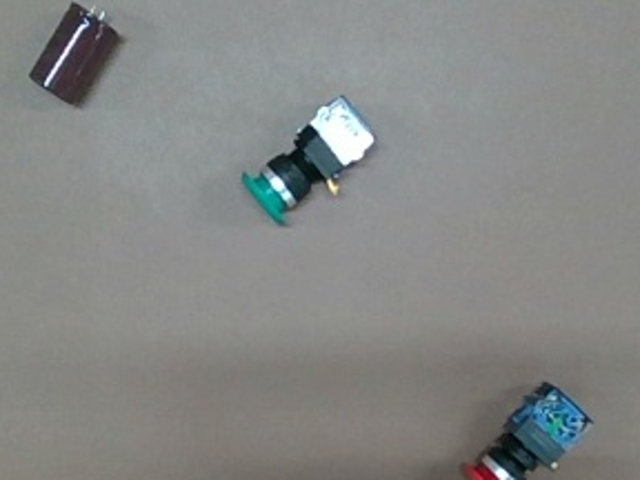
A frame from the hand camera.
Determine whether the purple capacitor is narrower than 0.047m. yes
length the purple capacitor please about 0.055m
